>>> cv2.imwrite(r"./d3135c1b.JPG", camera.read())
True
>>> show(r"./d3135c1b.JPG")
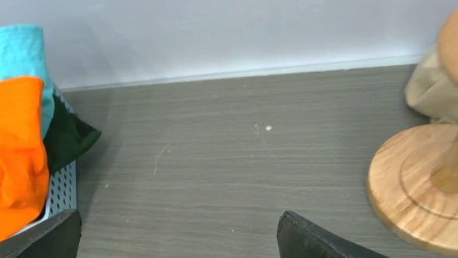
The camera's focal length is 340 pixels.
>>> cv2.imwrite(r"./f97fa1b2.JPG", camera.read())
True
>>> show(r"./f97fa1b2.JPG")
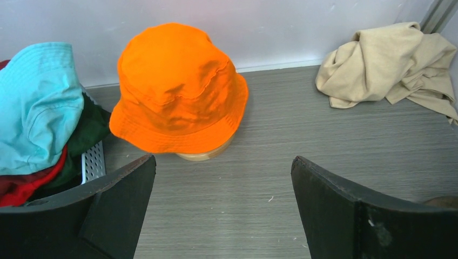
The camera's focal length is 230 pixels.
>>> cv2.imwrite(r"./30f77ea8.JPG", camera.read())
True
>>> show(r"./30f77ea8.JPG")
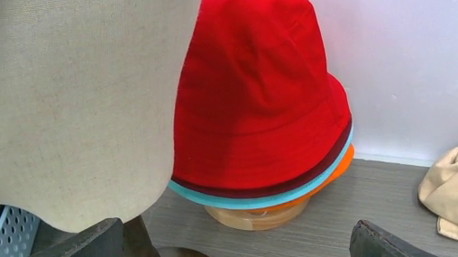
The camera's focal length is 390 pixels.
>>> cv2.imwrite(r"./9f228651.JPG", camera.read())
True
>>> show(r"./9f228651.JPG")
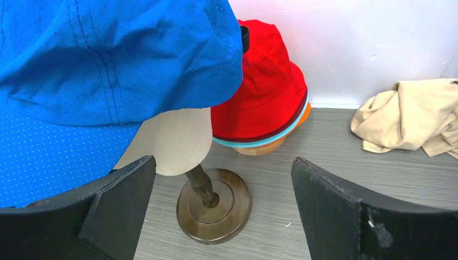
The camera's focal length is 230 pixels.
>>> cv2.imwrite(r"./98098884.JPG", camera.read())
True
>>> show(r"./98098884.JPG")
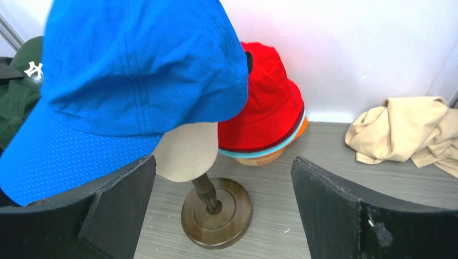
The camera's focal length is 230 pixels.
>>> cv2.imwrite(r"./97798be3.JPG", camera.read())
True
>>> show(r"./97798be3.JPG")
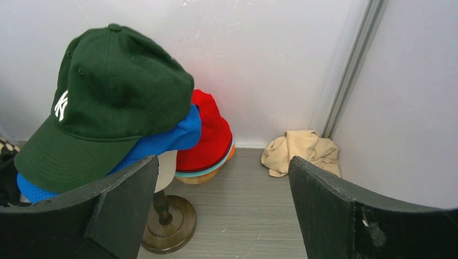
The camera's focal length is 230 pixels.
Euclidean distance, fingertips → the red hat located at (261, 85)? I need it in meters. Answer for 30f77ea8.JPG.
My estimate: 0.222 meters.

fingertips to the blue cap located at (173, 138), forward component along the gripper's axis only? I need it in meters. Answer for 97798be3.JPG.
0.123 meters in the pointing direction.

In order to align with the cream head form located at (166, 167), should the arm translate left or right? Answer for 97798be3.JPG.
Left, that's it.

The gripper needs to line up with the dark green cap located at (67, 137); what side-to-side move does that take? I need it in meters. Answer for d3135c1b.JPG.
0.157 meters to the left, more or less.

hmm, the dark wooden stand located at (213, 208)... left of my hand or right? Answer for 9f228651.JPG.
Left!

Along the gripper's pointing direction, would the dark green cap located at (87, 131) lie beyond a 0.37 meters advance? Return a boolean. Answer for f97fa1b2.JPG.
False

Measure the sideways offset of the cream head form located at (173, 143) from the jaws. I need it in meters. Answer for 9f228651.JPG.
0.053 meters to the left, more or less.

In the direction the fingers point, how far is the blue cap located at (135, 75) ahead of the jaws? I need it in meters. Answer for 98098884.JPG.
Looks like 0.058 meters.

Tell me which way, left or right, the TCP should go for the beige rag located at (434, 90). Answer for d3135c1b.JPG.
That's right.

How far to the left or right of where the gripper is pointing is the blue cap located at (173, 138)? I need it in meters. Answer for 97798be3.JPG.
Around 0.070 meters to the left.

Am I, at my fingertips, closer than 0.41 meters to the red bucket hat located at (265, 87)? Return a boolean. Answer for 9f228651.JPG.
True

